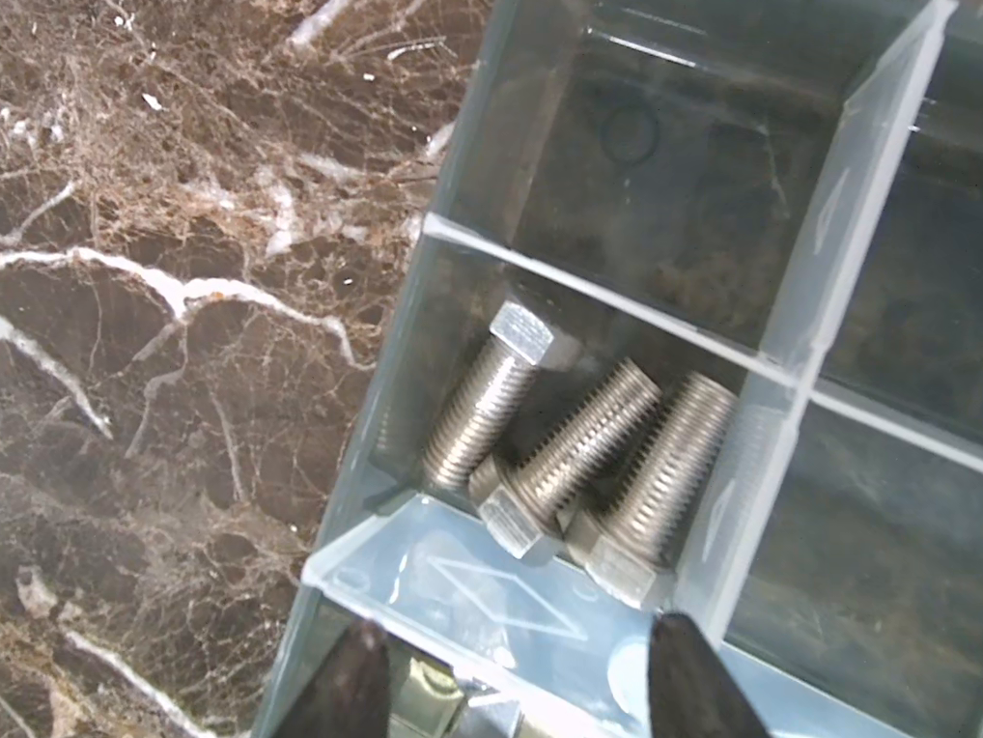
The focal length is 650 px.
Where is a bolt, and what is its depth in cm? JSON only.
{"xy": [530, 346], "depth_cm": 14.9}
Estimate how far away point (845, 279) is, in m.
0.105
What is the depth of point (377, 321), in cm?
18.6
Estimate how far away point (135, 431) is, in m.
0.202
